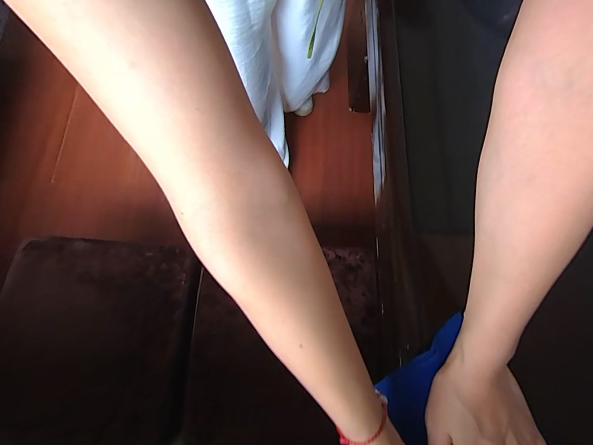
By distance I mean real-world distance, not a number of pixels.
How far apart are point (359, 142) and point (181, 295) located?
0.857 meters

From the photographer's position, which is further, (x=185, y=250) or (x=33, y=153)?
(x=33, y=153)

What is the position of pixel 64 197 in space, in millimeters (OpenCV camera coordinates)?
(-819, -92, 1083)

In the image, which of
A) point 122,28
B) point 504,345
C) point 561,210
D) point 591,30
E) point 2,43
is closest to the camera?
point 122,28

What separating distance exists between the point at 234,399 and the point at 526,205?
2.024ft

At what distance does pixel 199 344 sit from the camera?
0.658 metres

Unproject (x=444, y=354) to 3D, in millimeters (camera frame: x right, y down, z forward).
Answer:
(145, 130, 312)

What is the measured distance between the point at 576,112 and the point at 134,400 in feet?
2.569

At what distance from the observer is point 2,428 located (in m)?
0.637

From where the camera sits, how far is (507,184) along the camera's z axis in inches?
8.50

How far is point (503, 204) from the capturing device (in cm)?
22.0

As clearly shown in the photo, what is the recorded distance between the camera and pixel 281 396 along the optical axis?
641 millimetres

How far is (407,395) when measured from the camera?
1.013 ft

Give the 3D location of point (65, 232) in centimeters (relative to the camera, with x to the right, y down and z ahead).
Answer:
(-77.8, 3.1, 103.9)

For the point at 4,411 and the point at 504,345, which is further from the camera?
the point at 4,411

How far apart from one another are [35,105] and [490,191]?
4.618 ft

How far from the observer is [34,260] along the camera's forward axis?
0.714 m

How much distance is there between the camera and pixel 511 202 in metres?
0.214

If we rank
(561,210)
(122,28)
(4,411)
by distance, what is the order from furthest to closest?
(4,411) → (561,210) → (122,28)

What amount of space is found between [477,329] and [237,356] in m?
0.514

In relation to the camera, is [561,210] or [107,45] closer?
[107,45]

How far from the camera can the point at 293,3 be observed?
58.6cm

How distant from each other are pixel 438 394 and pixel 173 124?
1.031 ft
